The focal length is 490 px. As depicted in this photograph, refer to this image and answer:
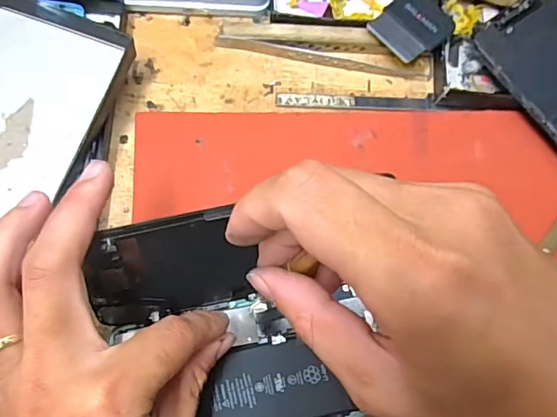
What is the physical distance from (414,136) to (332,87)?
0.194 ft

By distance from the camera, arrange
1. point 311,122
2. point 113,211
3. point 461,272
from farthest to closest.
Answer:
point 311,122 → point 113,211 → point 461,272

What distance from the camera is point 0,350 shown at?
17.0 centimetres

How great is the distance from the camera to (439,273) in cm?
13.7

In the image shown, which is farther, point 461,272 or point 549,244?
point 549,244

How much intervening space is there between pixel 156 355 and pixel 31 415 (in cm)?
5.2

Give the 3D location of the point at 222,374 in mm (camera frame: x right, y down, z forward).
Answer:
(-30, 87, 247)

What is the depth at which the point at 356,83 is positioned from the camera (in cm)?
33.4

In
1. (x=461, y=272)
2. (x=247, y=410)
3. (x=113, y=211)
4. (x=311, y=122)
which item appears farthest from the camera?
(x=311, y=122)

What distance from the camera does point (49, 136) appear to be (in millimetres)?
269

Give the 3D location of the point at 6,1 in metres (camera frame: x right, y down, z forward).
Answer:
(-0.159, -0.120, 0.286)

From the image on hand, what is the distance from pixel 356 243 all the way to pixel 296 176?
27 millimetres

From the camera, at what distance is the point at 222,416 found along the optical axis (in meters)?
0.240

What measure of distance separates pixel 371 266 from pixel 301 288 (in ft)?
0.161

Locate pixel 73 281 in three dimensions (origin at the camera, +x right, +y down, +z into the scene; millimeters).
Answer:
(-77, 27, 175)

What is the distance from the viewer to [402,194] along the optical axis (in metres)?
0.161

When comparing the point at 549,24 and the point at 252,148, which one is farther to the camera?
the point at 549,24

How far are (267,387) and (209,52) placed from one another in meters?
0.211

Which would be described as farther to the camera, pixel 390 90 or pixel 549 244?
pixel 390 90

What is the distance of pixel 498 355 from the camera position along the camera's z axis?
144 millimetres

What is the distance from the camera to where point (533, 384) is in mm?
147

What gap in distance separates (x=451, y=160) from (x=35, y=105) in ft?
0.811

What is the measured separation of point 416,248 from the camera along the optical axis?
0.461 feet
